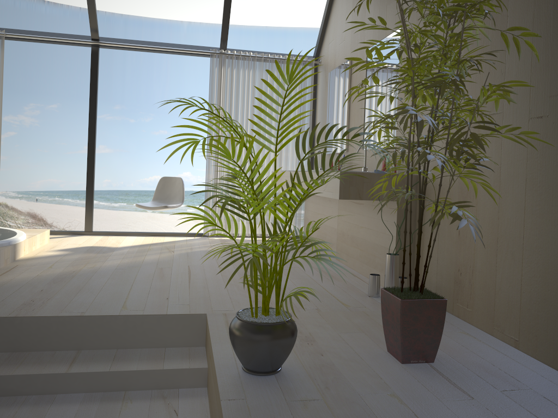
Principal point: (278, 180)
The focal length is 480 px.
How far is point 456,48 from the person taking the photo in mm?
1784

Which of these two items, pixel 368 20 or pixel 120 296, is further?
pixel 368 20

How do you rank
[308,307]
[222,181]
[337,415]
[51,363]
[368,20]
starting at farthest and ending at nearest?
[222,181], [368,20], [308,307], [51,363], [337,415]

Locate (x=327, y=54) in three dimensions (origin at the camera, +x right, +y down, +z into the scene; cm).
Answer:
(53, -138, 529)

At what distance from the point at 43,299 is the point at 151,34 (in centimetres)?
1390

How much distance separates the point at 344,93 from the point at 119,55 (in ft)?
39.8

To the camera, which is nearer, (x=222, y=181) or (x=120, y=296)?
(x=120, y=296)

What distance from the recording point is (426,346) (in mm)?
1938

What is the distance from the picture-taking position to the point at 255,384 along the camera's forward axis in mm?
1690

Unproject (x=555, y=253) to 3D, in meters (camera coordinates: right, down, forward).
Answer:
(1.13, 0.30, 1.97)

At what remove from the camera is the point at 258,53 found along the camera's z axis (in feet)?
18.2

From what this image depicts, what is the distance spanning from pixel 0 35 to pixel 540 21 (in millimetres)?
4924

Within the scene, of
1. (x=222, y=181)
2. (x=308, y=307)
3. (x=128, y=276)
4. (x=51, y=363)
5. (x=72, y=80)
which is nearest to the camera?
(x=51, y=363)

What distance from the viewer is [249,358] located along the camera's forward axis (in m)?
1.72

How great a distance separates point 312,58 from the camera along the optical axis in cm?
555

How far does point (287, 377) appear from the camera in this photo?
1.76 m

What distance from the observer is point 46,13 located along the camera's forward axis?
1405cm

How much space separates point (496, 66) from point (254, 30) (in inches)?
552

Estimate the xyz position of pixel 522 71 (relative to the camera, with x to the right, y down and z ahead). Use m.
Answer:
(1.11, -0.50, 2.20)

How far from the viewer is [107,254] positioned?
13.5 ft

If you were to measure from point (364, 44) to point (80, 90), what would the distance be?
490 inches

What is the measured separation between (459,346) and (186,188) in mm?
13878

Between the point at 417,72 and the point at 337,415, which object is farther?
the point at 417,72
